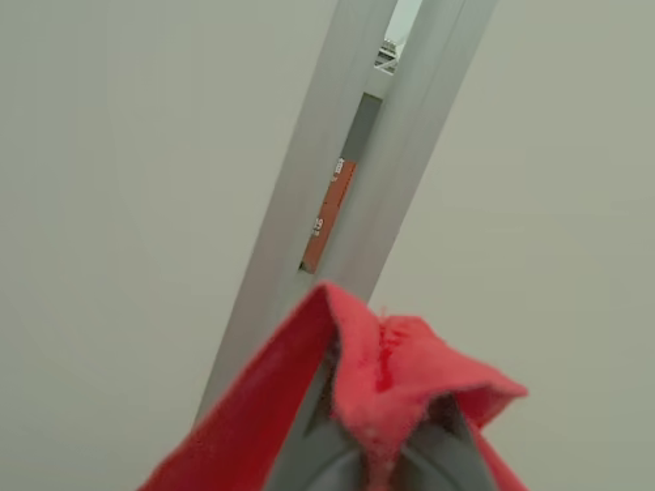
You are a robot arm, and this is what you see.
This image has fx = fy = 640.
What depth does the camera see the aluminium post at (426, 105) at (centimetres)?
37.9 cm
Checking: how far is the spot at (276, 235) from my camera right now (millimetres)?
378 mm
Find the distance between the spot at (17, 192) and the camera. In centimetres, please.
33.6 cm
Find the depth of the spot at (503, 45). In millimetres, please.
378 mm
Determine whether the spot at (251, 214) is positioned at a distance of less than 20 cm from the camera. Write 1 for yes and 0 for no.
0
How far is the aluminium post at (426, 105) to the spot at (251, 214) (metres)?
0.120 m
